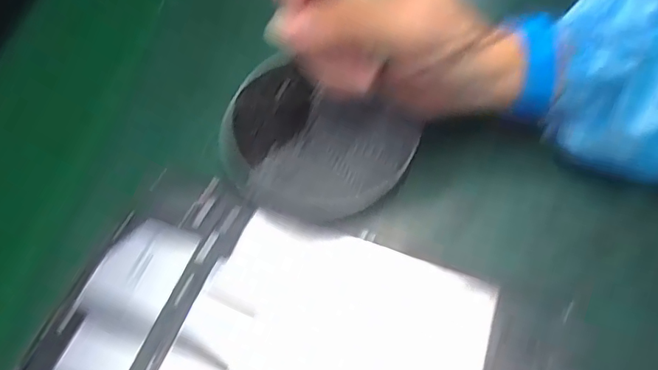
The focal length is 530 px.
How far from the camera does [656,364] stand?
30.1 centimetres

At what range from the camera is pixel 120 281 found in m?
0.26

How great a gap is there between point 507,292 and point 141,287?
220mm

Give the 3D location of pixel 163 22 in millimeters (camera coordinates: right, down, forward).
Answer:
(-196, -193, 623)

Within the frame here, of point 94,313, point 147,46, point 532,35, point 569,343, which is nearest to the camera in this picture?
point 94,313

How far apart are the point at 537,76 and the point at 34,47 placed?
586 millimetres

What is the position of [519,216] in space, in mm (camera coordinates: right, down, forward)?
(120, 20, 332)

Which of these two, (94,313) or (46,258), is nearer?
(94,313)

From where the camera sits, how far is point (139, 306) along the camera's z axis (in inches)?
10.00

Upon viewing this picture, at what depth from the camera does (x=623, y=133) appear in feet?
0.92

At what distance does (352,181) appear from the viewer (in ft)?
0.99

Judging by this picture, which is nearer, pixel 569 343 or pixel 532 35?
pixel 532 35

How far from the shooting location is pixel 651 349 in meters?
0.30

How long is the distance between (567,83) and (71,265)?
0.61 m

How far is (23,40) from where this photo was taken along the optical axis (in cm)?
62.2

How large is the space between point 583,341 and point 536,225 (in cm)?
7.4

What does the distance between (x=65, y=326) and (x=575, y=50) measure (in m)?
0.29

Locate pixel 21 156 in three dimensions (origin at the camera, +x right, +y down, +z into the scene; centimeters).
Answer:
(-38.0, -3.5, 64.7)

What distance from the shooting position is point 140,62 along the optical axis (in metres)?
0.65

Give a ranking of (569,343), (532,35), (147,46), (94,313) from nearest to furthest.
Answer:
(94,313), (532,35), (569,343), (147,46)

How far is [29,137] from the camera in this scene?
2.130 ft

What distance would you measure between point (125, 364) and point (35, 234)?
1.613 ft

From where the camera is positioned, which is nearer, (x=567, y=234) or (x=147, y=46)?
(x=567, y=234)
